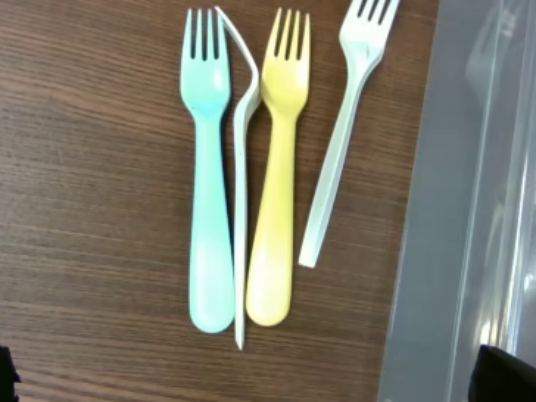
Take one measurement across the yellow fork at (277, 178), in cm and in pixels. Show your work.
Actual size ≈ 16.5 cm
Edge pixels: (268, 326), (289, 10)
Size in the image = √((289 - 268)² + (326 - 10)²) = 317 px
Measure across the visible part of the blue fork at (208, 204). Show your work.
Actual size ≈ 15.1 cm
Edge pixels: (205, 34), (211, 331)
Size in the image = √((211 - 205)² + (331 - 34)²) = 297 px
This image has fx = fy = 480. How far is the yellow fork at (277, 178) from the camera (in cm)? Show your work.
Distance = focal length · actual size / size in the image = 480 · 16.5 / 317 = 25.0 cm
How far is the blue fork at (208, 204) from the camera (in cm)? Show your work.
Distance = focal length · actual size / size in the image = 480 · 15.1 / 297 = 24.4 cm
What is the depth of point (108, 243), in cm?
23.0
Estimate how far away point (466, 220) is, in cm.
26.1
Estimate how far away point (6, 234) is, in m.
0.22
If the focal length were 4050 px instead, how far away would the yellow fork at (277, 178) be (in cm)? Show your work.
Distance = focal length · actual size / size in the image = 4050 · 16.5 / 317 = 210.8 cm
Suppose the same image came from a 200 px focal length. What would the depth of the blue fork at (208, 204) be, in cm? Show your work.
Distance = focal length · actual size / size in the image = 200 · 15.1 / 297 = 10.2 cm
